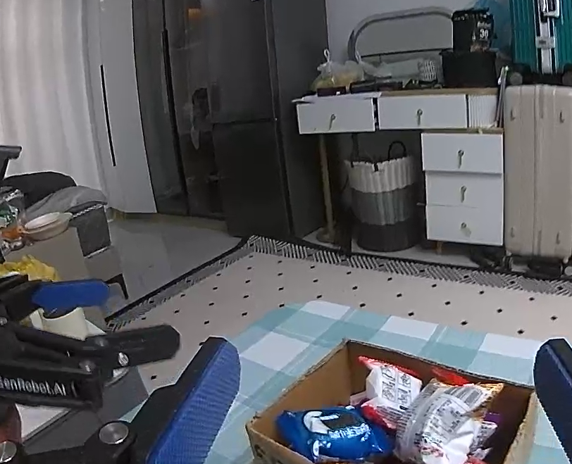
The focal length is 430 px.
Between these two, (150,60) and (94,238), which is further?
(150,60)

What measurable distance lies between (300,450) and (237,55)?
2513 mm

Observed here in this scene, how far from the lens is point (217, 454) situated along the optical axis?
1.523 feet

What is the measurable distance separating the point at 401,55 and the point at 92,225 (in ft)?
6.22

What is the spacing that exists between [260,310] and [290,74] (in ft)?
4.50

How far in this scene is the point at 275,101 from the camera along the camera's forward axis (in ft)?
7.82

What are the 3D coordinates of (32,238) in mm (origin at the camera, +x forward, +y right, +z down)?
(1350, -914, 21)

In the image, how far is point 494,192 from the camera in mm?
1770

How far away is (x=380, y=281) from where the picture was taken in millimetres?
1894

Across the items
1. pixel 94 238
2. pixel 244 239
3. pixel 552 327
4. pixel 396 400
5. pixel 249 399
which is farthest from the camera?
pixel 244 239

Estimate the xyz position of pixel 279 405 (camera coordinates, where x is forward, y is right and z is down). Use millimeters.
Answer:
(376, -12, 158)

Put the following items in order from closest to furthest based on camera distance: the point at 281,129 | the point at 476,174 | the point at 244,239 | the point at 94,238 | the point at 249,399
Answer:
the point at 249,399, the point at 476,174, the point at 94,238, the point at 281,129, the point at 244,239

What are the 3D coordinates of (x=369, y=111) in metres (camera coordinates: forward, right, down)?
(2.041, 0.395, -0.592)

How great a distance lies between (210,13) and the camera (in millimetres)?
2539

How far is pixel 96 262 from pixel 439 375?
1.98 m

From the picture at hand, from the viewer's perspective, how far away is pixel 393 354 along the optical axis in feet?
1.38

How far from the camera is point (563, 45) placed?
4.564 ft

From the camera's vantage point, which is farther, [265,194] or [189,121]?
[189,121]

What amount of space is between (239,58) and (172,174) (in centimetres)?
126.8

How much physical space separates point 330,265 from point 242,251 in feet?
2.05

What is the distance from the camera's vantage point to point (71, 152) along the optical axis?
11.620ft

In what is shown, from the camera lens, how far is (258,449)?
13.54 inches
